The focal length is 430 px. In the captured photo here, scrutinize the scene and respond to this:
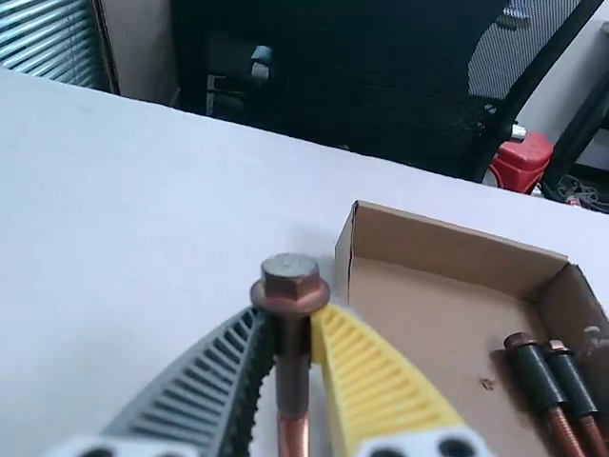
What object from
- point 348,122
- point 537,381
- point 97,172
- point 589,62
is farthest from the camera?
point 589,62

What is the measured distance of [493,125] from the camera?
0.730 m

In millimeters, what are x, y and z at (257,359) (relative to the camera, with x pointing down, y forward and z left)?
(32, 106, 12)

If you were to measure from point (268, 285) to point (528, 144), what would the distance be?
4.291 feet

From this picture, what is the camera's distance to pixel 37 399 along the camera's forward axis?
0.626 ft

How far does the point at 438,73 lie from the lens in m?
0.677

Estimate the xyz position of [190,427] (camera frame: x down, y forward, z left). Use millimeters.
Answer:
(38, 83, 22)

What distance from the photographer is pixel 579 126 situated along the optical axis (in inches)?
58.67

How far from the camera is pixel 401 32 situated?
25.09 inches

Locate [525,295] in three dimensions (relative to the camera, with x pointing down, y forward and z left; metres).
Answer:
(0.048, 0.308, -0.157)

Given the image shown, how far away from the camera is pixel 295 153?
40.1cm

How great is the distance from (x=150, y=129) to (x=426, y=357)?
0.958ft

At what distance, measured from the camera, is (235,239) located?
29.7cm

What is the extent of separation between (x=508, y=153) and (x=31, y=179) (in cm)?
116.4

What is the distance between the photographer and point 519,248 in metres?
0.286

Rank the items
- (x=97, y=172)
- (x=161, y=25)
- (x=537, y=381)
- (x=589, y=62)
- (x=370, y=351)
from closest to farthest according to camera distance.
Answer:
(x=370, y=351) → (x=537, y=381) → (x=97, y=172) → (x=161, y=25) → (x=589, y=62)

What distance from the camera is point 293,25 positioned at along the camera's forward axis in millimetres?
642

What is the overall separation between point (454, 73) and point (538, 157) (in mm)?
649

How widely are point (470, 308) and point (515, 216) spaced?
152mm

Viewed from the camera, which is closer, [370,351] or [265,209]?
[370,351]

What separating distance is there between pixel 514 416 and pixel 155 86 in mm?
1107

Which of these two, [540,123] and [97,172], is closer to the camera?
[97,172]
